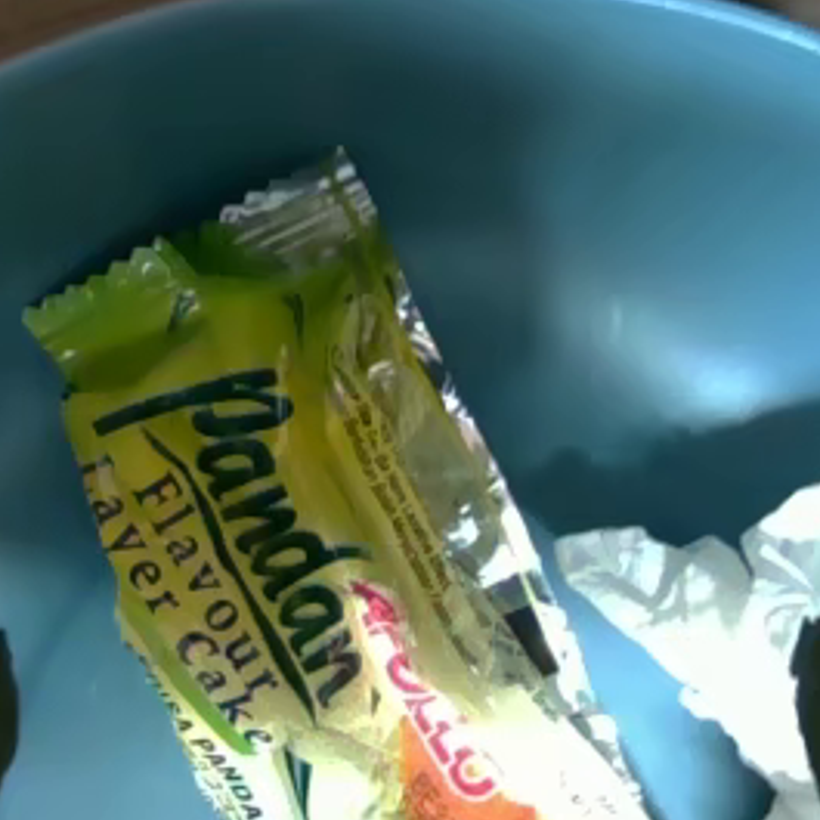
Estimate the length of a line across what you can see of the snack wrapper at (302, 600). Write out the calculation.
Real span ≈ 4.6 cm
Edges: (151, 672), (512, 502)
Apparent span = √((512 - 151)² + (672 - 502)²) = 399 px
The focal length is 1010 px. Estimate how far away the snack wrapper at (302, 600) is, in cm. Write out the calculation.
Depth = focal length · real span / apparent span = 1010 · 4.6 / 399 = 11.6 cm
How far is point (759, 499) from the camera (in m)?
0.136
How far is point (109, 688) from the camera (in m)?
0.129
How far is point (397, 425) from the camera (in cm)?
11.6
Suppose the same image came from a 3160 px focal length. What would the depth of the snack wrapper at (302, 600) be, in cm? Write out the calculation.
Depth = focal length · real span / apparent span = 3160 · 4.6 / 399 = 36.4 cm
